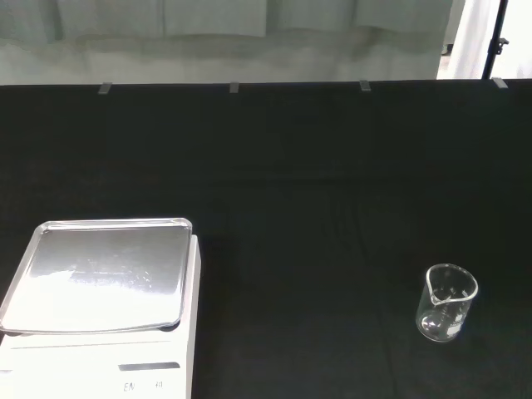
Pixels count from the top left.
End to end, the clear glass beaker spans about 88 mm.
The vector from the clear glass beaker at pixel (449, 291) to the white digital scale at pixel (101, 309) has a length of 386 mm.
